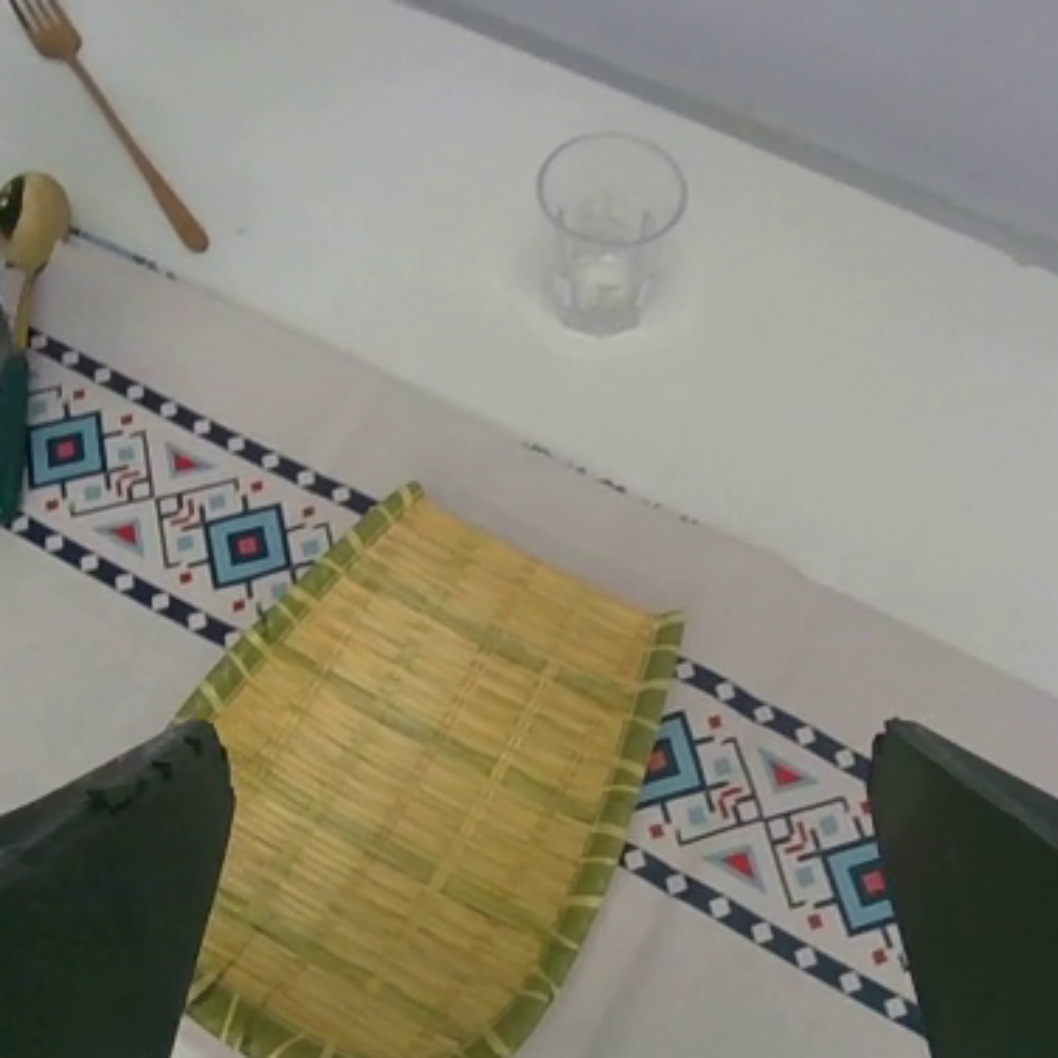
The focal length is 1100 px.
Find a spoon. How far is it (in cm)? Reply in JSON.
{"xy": [29, 215], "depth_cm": 50.5}
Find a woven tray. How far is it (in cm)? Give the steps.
Location: (440, 713)
Opposite edges: (190, 701), (598, 904)
Size in pixels = √((598 - 190)² + (904 - 701)²) = 456 px
Actual size ≈ 16.6 cm
Distance = focal length · actual size / size in pixels = 1100 · 16.6 / 456 = 40.0 cm
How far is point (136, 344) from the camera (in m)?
0.503
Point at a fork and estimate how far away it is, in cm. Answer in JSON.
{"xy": [35, 4], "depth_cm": 58.8}
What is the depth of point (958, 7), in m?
0.480
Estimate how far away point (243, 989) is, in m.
0.374
